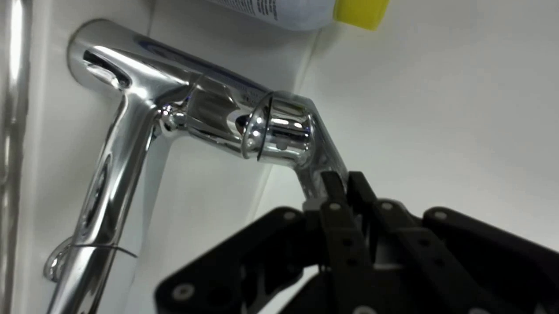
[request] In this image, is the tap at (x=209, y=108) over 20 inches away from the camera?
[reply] no
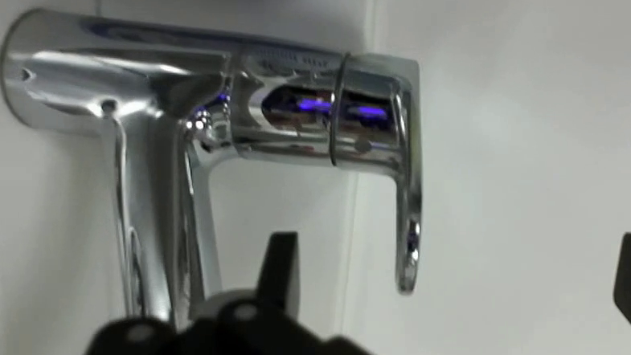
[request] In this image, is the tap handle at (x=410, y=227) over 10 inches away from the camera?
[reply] no
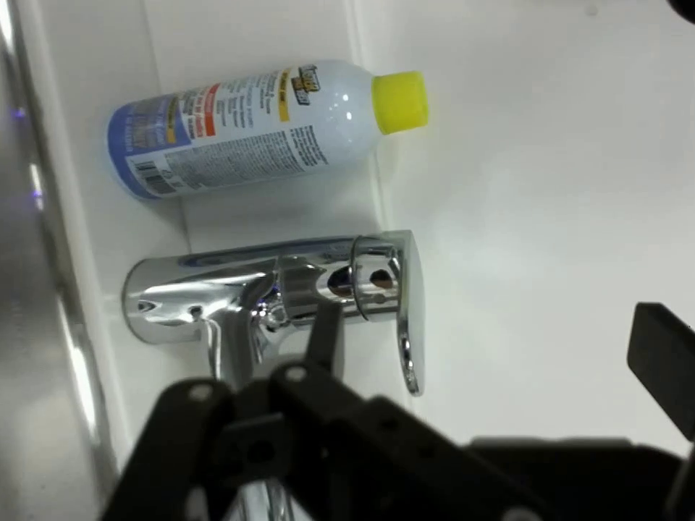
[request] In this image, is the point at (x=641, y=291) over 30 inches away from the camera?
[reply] no
